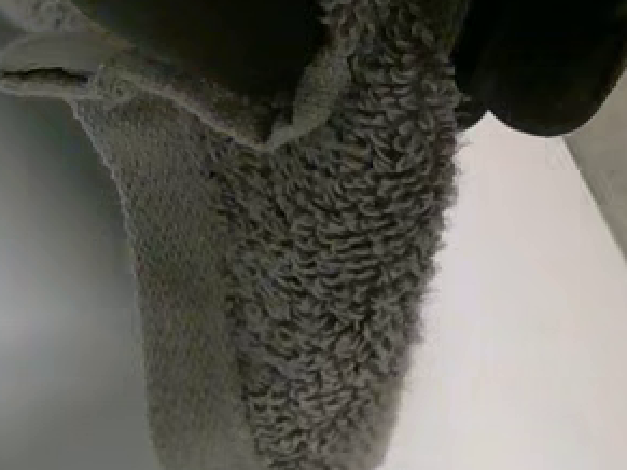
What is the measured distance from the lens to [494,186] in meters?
0.60

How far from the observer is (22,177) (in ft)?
1.17

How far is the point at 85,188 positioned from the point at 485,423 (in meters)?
0.25

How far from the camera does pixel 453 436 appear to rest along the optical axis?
44.4 centimetres

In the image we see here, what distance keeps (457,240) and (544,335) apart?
89 millimetres

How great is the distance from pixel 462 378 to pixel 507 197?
18.2 cm

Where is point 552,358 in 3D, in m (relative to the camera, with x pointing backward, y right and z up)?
(-0.546, 0.157, -0.082)

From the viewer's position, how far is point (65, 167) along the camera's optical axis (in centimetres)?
37.1

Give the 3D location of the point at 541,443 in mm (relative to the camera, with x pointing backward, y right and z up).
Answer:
(-494, 135, -123)

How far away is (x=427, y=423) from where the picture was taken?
436 mm

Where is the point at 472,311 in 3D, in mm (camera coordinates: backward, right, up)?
(-509, 97, -46)

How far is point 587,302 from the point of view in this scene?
2.016ft

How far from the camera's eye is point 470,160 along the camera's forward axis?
59.5 centimetres

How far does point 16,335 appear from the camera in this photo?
0.32 m

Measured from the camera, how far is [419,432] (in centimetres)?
42.9
